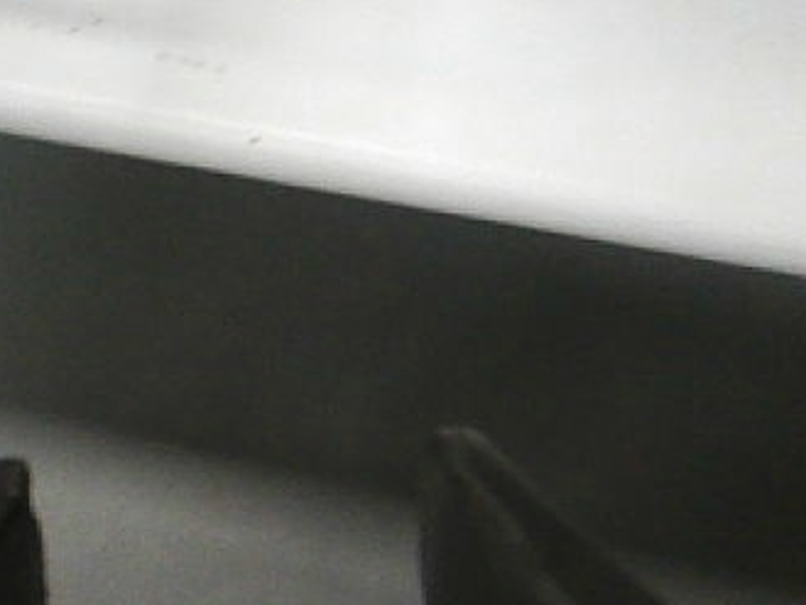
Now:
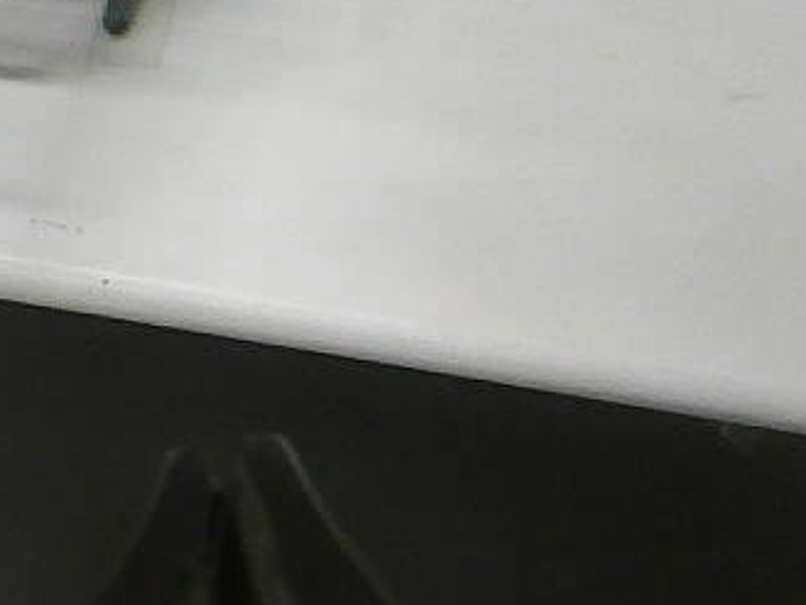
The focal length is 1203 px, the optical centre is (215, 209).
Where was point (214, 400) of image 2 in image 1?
hidden
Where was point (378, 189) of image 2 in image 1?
[624, 4]
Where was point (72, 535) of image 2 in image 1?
[236, 275]
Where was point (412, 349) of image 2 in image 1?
[664, 232]
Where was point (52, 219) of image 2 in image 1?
[188, 52]
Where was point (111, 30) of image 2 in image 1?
out of view
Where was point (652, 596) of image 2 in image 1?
out of view
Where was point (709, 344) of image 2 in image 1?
out of view
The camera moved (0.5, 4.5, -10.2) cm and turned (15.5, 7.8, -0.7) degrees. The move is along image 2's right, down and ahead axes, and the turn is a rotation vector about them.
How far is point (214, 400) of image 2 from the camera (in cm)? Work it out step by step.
Match in image 1: hidden, so can't triangulate
Depth ~ 120.7 cm
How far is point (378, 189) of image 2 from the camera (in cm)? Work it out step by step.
Match in image 1: (624, 4)
Lens distortion: small
With the camera's turn undone = (624, 4) rotated by (-15.5, -7.8, 0.7) degrees = (445, 338)
Disparity in y = 338 - 189 = 149 px
Pixels from centre = 338 - 209 = 129 px
Depth = (focal length * move down - pixels from centre * move ahead) / disparity = (1203 * 4.5 - 129 * (-10.2)) / 149 = (5413.5 - (-1315.8)) / 149 = 6729.3 / 149 = 45.2 cm
